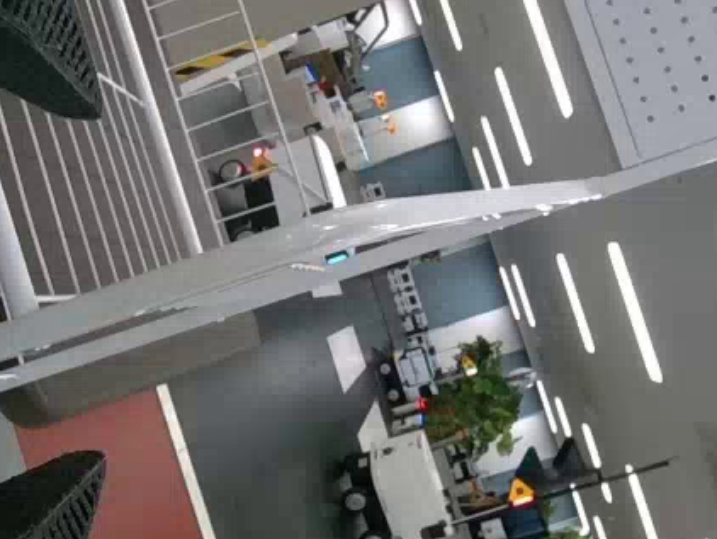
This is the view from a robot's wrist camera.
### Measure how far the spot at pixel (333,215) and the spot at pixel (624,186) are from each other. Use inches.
About 12.4 in apart.

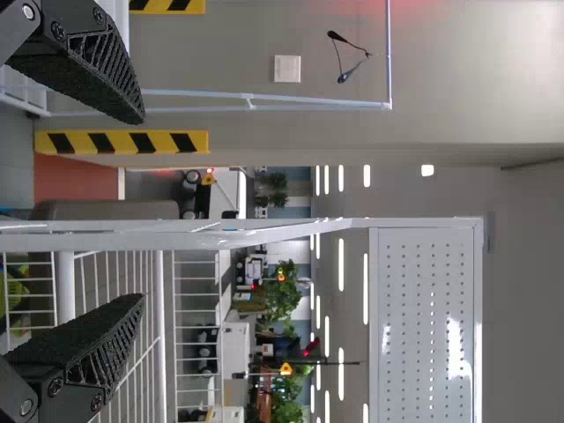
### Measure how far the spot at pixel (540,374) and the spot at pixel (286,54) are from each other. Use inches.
About 91.0 in apart.

